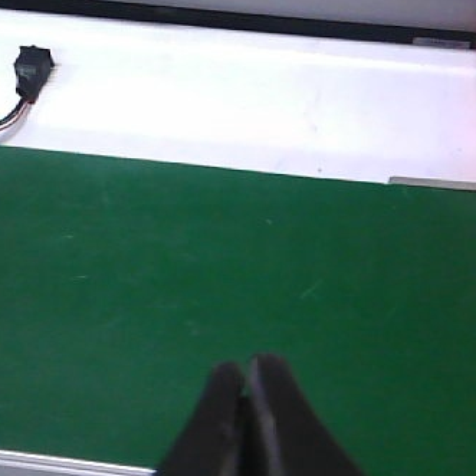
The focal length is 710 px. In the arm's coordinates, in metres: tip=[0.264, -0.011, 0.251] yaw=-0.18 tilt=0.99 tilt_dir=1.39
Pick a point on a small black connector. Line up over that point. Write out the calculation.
Small black connector: pixel (33, 65)
Where the gripper would land: below the image
Offset right in the image ≈ -0.142 m
Offset up in the image ≈ 0.321 m
Image right, in the arm's axes = (cos(yaw), sin(yaw)) = (cos(-0.18), sin(-0.18)) = (0.984, -0.179)
Image up, in the arm's axes = (-sin(yaw), cos(yaw)) = (0.179, 0.984)
Move = offset right × image right + offset up × image up = -0.142 × (0.984, -0.179) + 0.321 × (0.179, 0.984) = (-0.082, 0.341) m
New position = tip + move = (0.264, -0.011) + (-0.082, 0.341) = (0.182, 0.330) m
Length of the move = √((-0.082)² + 0.341²) = 0.351 m
Lined up to begin with (within 0.02 m)? 0.351 ≥ 0.02, so no
